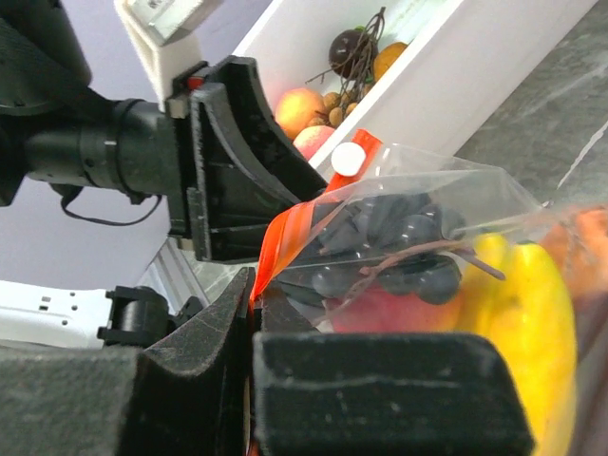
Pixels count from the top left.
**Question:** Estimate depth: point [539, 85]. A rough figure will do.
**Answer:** about 0.40 meters

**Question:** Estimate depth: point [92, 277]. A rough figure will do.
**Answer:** about 0.73 meters

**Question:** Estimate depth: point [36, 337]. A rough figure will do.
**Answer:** about 0.41 meters

